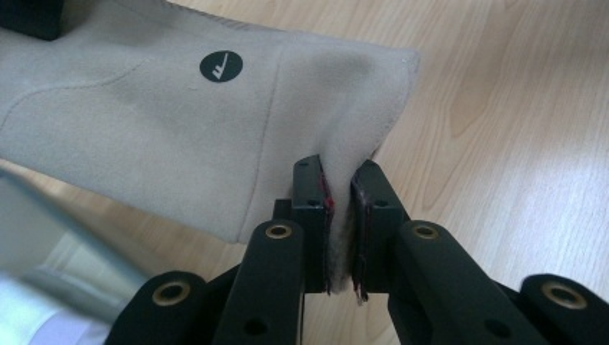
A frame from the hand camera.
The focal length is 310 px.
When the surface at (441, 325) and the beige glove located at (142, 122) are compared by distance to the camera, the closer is the surface at (441, 325).
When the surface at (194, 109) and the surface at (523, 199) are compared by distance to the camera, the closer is the surface at (194, 109).
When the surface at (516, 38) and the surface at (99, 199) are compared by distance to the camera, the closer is the surface at (516, 38).
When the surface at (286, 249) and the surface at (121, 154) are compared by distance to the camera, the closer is the surface at (286, 249).
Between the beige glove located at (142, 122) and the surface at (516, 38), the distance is 27 cm.
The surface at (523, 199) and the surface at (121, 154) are 23 cm apart.
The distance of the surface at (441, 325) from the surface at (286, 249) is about 3 cm.
